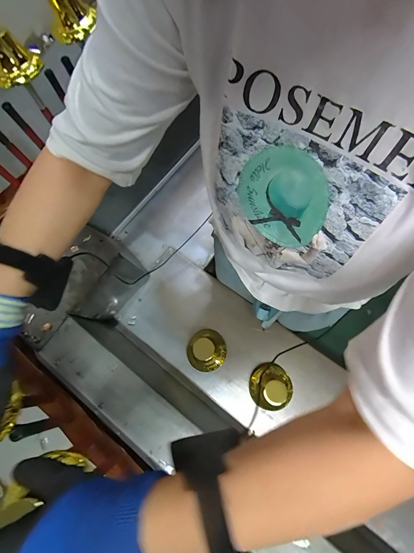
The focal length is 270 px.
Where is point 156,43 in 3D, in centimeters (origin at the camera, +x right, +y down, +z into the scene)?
(-4.1, -18.8, 21.7)

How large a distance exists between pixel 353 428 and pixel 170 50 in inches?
12.90

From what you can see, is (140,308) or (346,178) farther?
(140,308)

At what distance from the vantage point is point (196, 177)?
2.835ft

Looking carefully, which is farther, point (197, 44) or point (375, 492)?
point (197, 44)

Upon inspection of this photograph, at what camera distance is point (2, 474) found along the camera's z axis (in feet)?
1.551

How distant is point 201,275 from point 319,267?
1.699 ft

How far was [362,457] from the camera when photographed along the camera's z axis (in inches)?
7.34

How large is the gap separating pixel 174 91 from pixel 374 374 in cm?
29.4

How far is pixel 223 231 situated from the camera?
362 mm

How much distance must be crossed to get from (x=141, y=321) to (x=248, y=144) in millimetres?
597

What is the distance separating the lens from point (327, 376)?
2.190 ft

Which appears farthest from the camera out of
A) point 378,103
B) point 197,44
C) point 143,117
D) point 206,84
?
point 143,117

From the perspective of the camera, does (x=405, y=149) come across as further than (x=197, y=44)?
No

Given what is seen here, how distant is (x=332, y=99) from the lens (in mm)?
190

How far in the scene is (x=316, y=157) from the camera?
0.724ft

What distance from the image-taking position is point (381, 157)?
0.191 m

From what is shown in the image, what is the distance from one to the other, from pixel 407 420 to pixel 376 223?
13.5 centimetres

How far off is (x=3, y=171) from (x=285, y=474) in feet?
2.512

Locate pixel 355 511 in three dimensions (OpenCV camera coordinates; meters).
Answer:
(0.100, 0.158, 0.181)

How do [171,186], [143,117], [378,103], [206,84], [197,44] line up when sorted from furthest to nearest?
[171,186]
[143,117]
[206,84]
[197,44]
[378,103]

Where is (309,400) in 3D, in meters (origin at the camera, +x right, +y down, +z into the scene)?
(0.250, 0.301, 0.656)

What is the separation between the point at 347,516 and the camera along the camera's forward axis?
183 mm
